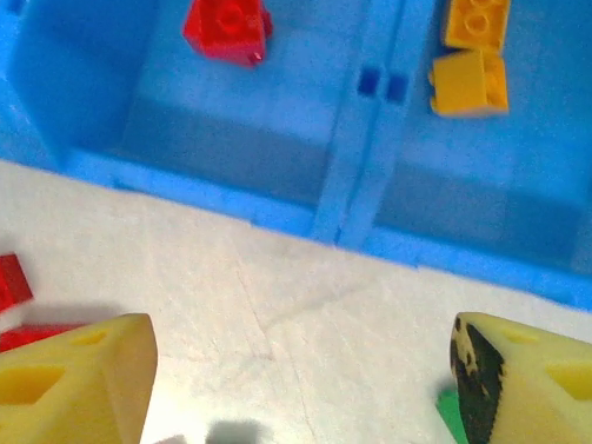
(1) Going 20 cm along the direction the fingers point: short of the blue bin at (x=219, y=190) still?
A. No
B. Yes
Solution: A
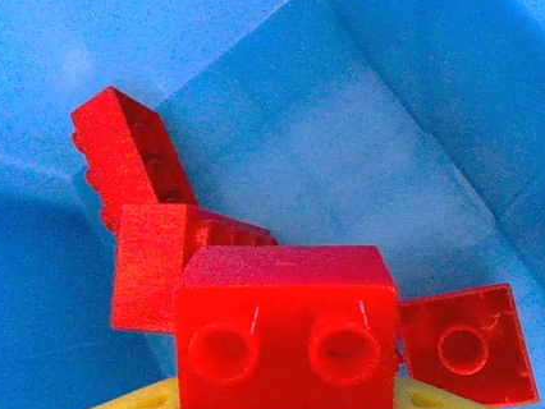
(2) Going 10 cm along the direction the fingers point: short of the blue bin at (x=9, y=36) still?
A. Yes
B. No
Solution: B
